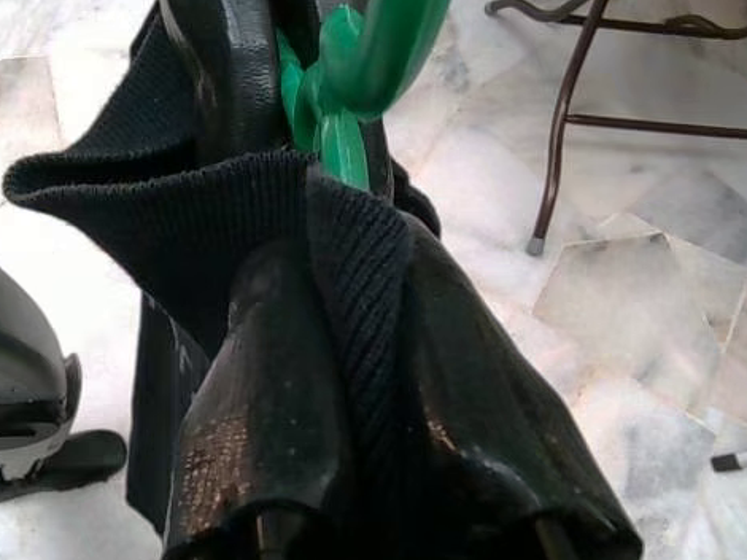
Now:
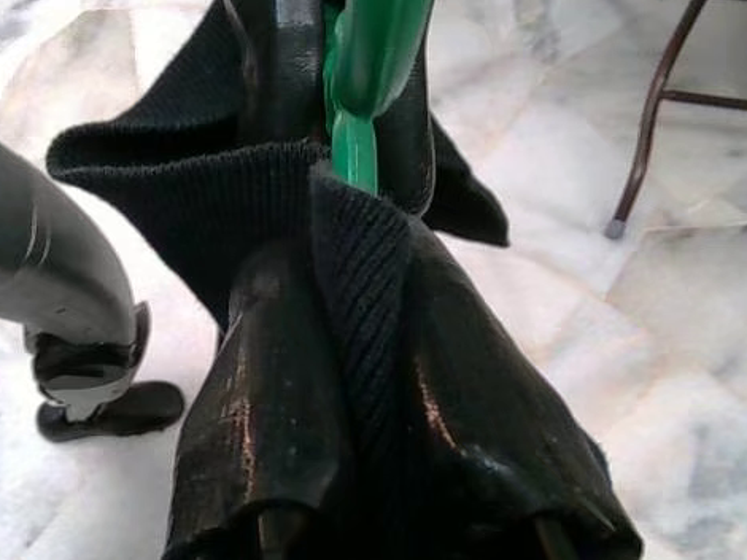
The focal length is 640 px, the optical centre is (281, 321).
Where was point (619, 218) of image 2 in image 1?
[537, 236]
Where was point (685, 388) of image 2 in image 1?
[613, 394]
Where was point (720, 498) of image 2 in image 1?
[654, 497]
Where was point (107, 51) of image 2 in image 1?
[27, 98]
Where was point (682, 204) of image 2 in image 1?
[593, 219]
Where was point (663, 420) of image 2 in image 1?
[595, 427]
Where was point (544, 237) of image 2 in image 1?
[471, 258]
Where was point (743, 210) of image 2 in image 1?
[648, 222]
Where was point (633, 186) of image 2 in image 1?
[548, 205]
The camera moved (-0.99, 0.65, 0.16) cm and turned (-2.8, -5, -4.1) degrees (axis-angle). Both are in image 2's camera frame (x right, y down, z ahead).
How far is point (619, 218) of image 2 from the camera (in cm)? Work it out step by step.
In image 1: (537, 236)
Lens distortion: small
Without the rotation = (537, 236) rotated by (2.8, 5, 4.1) degrees = (613, 221)
Parallax in x = 613 - 619 = -6 px, too small to triangulate
Depth by eye: about 102.1 cm
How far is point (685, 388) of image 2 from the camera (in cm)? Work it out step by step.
In image 1: (613, 394)
Lens distortion: small
Without the rotation = (613, 394) rotated by (2.8, 5, 4.1) degrees = (680, 392)
Parallax in x = 680 - 685 = -5 px, too small to triangulate
Depth by eye: about 94.3 cm
